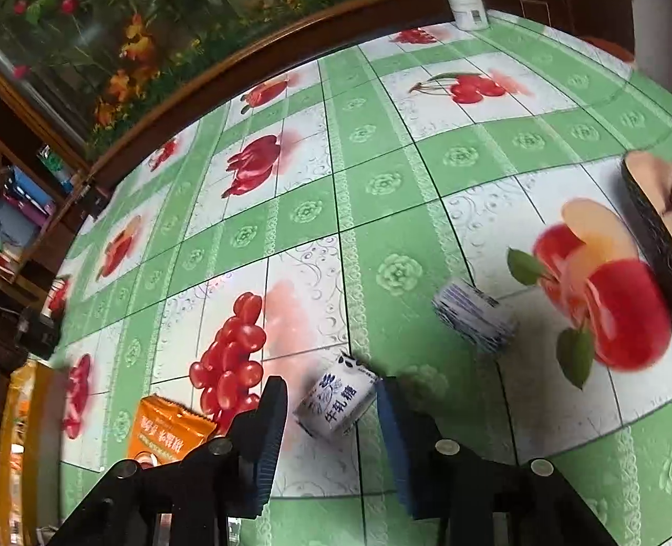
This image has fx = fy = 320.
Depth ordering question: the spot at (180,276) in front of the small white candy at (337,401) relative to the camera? No
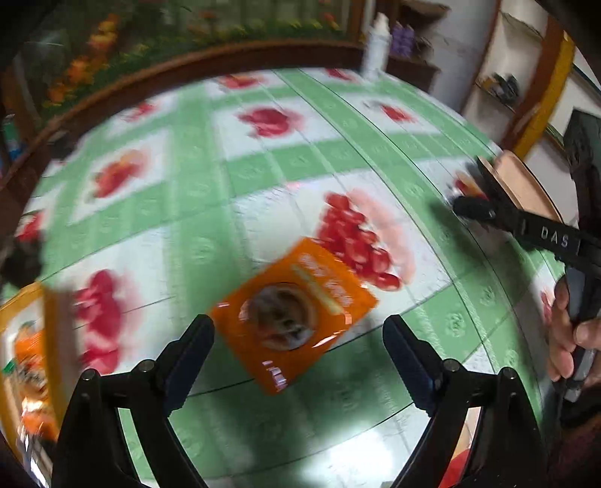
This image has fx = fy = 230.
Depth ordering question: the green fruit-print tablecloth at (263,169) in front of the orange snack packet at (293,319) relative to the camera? No
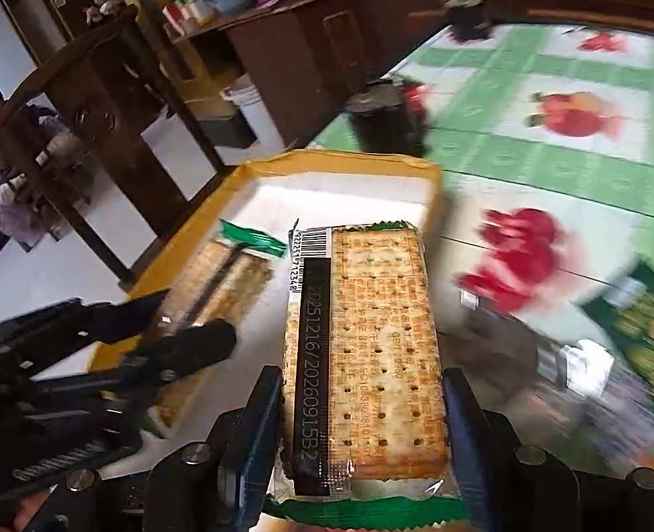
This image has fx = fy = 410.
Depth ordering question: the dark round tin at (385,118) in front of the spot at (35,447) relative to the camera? No
